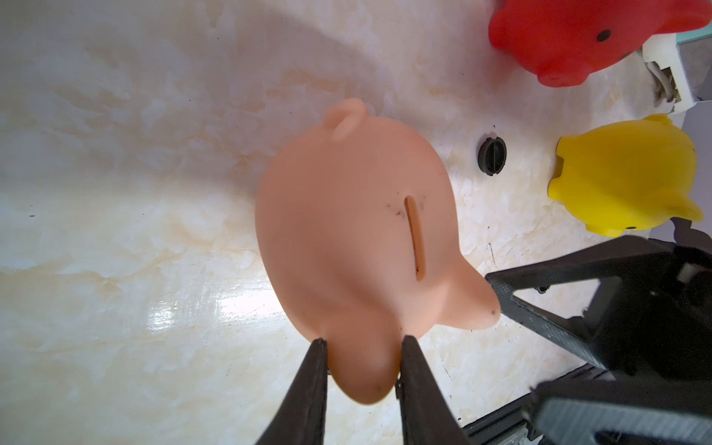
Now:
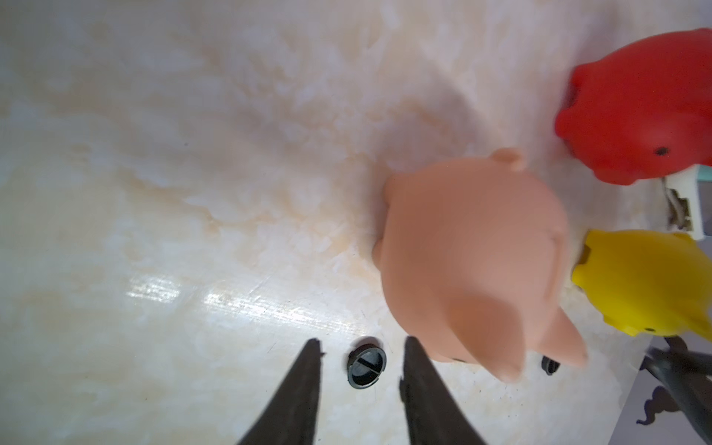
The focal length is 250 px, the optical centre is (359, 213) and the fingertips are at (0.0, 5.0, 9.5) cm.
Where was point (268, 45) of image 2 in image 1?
[79, 70]
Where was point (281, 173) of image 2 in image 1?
[163, 207]
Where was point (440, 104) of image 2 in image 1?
[334, 62]
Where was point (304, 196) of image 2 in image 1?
[202, 220]
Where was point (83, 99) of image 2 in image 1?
out of view
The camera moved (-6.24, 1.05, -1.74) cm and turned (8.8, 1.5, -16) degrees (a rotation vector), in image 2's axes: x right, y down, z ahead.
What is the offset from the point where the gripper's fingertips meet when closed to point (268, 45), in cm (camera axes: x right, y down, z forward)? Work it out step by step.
In image 1: (79, 70)
Lens distortion: small
Corrected for the turn = (79, 70) rotated by (-8.8, -1.5, 16) degrees = (133, 48)
Shift in x = 133 − 268 = -135 px
Pixels from centre = 133 − 359 = -226 px
Depth = (focal length × move right − pixels from centre × move ahead) / shift = (250 × (-6.24) − (-226) × (-1.74)) / (-135) = (-1560 − 393.24) / (-135) = -1953.24 / (-135) = 14.5 cm
Right of the camera ≈ -5.2 cm
Down from the camera ≈ -9.2 cm
From the fingertips = (right, down, depth) − fingertips = (-5.2, -9.2, 14.5) − (0.0, 5.0, 9.5) = (-5.2, -14.2, 5.0) cm
Would the fingertips close on that exact spot? no
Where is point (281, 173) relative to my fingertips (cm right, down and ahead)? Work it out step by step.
In image 1: (163, 207)
Lens distortion: small
Corrected for the turn = (163, 207) rotated by (-8.8, -1.5, 16) degrees = (158, 190)
Shift in x = 158 − 281 = -123 px
Pixels from centre = 158 − 359 = -201 px
Depth = (focal length × move right − pixels from centre × move ahead) / shift = (250 × (-6.24) − (-201) × (-1.74)) / (-123) = (-1560 − 349.74) / (-123) = -1909.74 / (-123) = 15.5 cm
Right of the camera ≈ -4.8 cm
Down from the camera ≈ -2.3 cm
From the fingertips = (right, down, depth) − fingertips = (-4.8, -2.3, 15.5) − (0.0, 5.0, 9.5) = (-4.8, -7.3, 6.0) cm
Would the fingertips close on that exact spot? no
